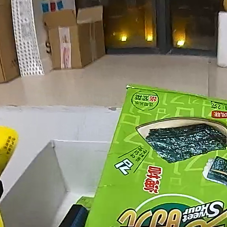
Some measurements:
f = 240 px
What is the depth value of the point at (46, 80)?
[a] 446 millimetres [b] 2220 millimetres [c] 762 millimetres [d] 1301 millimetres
c
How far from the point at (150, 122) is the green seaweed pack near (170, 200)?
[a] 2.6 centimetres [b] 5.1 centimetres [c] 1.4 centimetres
b
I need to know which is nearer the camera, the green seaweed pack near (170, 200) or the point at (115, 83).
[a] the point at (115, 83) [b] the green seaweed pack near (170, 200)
b
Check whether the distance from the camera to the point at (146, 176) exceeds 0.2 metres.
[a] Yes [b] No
b
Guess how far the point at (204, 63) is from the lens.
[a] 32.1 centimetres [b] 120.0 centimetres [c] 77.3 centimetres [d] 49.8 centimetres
c
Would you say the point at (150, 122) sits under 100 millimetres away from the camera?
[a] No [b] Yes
a
